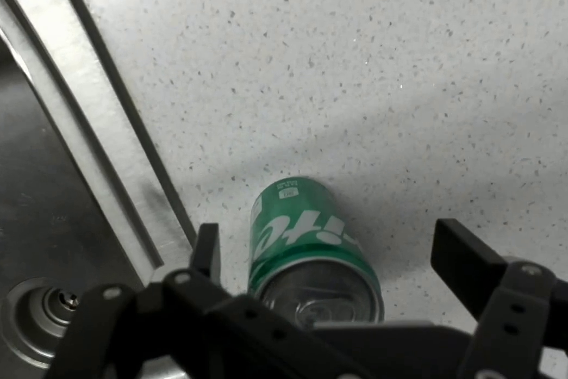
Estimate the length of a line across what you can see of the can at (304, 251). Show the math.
True size ~ 4.8 cm
Opposite edges: (250, 257), (360, 246)
Size in pixels = sqrt((360 - 250)**2 + (257 - 246)**2) = 111 px
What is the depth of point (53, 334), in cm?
47.4
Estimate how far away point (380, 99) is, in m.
0.240
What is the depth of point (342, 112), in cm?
24.3
